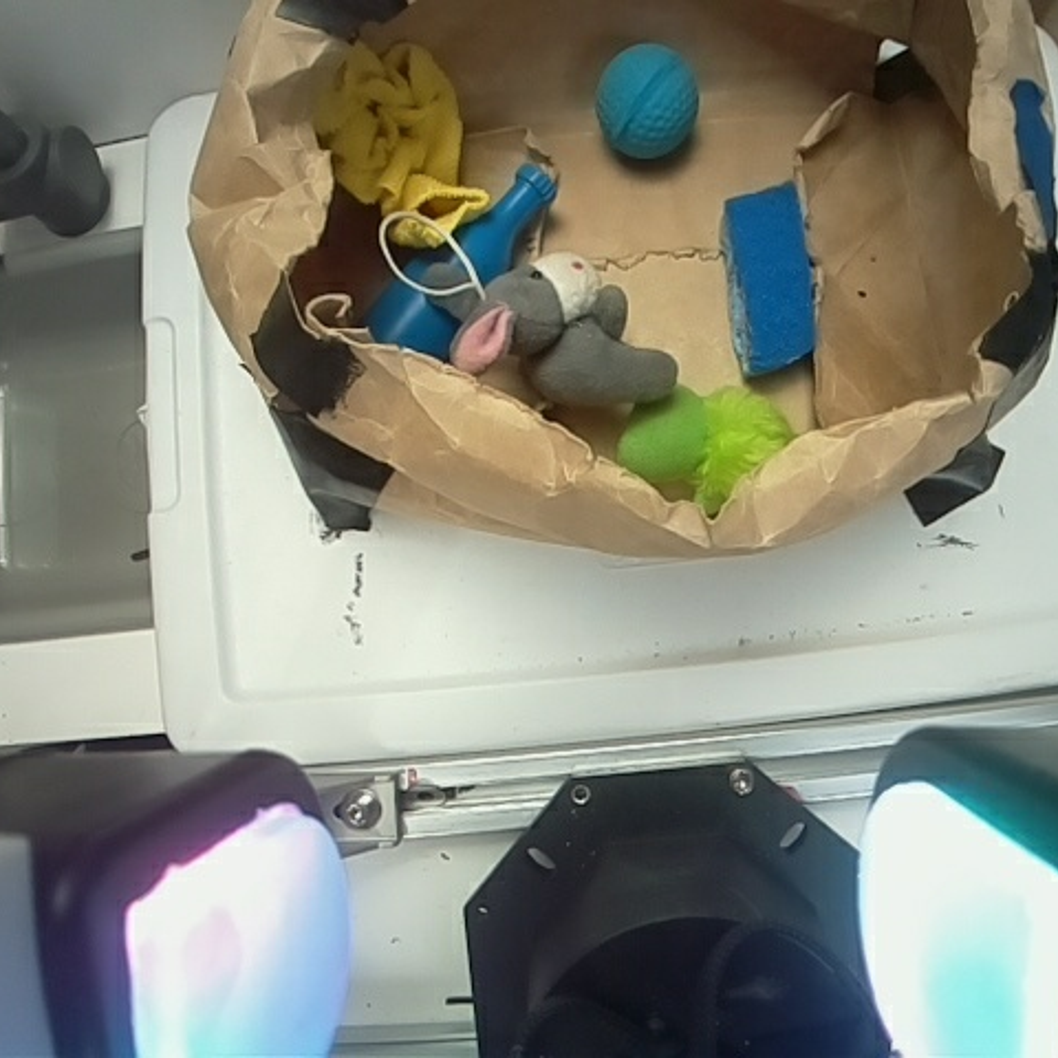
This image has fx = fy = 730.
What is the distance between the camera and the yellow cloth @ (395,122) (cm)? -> 25.5
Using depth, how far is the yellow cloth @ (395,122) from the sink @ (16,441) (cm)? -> 28.2
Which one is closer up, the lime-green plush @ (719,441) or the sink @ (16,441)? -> lime-green plush
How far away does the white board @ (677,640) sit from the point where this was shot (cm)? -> 27.6
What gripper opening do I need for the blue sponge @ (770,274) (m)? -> 0.030
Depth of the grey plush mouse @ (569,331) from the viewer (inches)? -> 9.0
